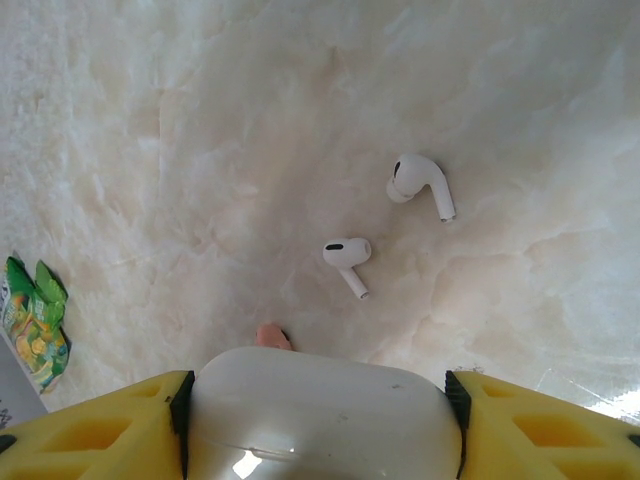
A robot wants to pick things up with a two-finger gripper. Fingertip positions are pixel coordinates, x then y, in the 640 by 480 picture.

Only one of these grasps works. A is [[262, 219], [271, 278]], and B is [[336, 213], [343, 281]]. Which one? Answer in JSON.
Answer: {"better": "B", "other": "misses"}

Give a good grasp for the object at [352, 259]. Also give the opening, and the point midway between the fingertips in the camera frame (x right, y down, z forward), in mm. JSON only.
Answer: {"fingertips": [[306, 248], [407, 249]], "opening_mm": 58, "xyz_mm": [16, 2, 193]}

